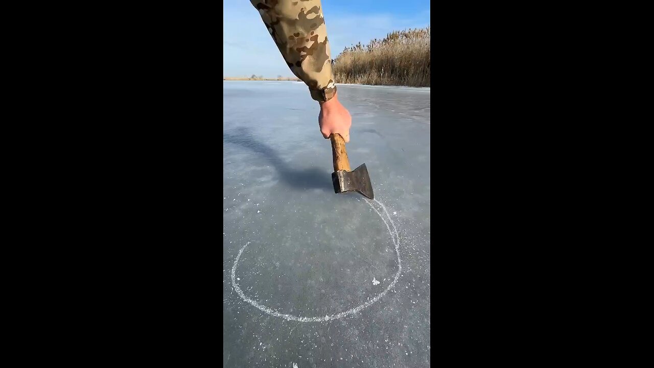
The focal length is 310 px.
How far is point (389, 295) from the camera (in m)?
0.513
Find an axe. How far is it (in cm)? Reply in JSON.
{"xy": [345, 173], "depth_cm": 74.3}
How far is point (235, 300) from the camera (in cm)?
50.8
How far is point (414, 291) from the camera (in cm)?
51.8
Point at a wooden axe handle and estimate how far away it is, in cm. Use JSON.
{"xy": [339, 153], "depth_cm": 79.0}
